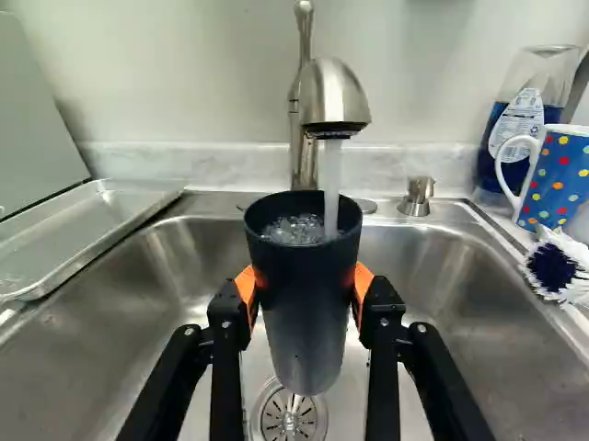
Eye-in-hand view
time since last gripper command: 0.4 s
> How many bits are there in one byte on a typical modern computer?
Eight bits
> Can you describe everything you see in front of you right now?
I'm looking into a stainless steel sink with a metal faucet running, and my gripper is holding a dark cup under the stream. On the right are a blue mug with colourful dots, a clear bottle of blue liquid and a scrub brush. A shallow metal tray sits on the left, and the wall behind is pale.
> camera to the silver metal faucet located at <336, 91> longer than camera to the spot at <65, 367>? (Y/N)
N
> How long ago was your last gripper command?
0.4 seconds ago
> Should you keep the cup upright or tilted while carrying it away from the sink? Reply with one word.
Upright
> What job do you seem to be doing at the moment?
I seem to be filling a cup with water from the faucet.
